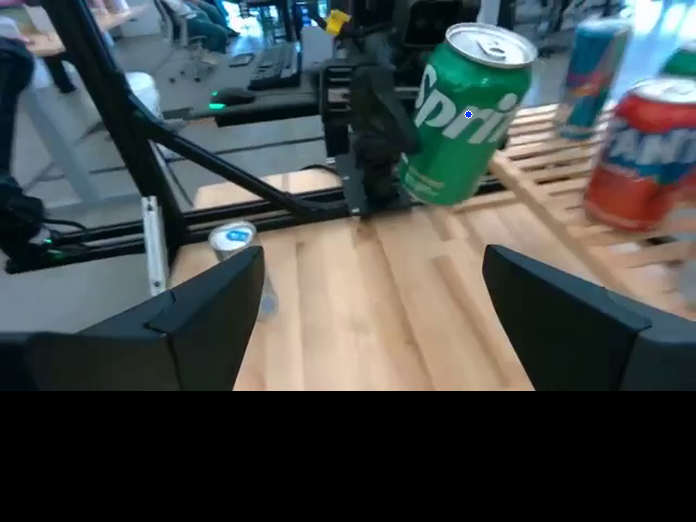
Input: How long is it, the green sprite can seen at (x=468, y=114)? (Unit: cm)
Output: 13.1
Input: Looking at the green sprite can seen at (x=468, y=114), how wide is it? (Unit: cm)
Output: 6.2
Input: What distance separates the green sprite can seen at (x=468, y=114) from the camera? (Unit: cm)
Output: 21.8
